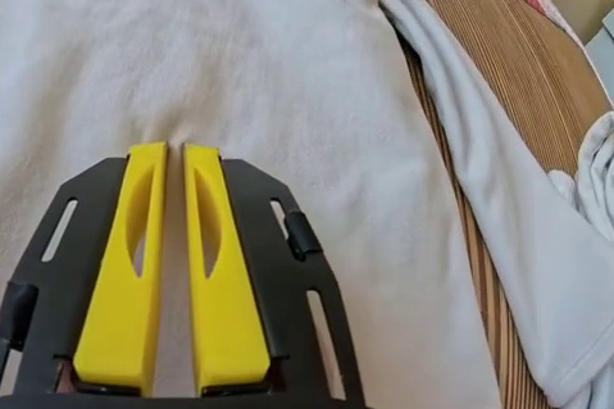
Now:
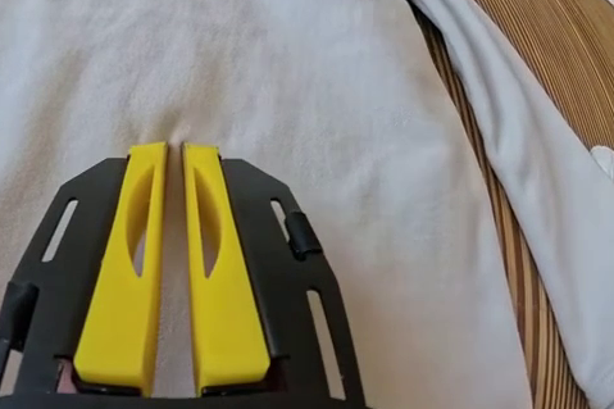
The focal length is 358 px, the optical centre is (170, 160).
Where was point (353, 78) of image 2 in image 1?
[342, 94]
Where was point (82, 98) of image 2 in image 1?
[83, 92]
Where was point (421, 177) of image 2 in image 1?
[401, 189]
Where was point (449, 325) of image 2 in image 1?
[424, 324]
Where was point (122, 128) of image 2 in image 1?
[124, 127]
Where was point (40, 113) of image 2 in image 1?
[39, 104]
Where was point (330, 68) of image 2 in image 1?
[321, 82]
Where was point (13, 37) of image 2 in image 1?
[8, 23]
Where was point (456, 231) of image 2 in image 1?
[431, 240]
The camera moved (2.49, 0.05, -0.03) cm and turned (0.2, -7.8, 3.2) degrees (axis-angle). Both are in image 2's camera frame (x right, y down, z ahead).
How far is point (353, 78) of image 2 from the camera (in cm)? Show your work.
Same point in image 1: (342, 94)
Lens distortion: too large to triangulate
Depth ≈ 18.9 cm
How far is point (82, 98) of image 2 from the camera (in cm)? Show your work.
Same point in image 1: (83, 92)
Lens distortion: small
With the camera's turn undone = (83, 92) rotated by (-0.2, 7.8, -3.2) degrees = (130, 98)
Shift in x = 130 - 82 = 48 px
Pixels from centre = 130 - 170 = -40 px
Depth = (focal length * move right - pixels from centre * move ahead) / shift = (358 * 2.49 - (-40) * (-0.03)) / 48 = (891.42 - 1.2) / 48 = 890.22 / 48 = 18.5 cm
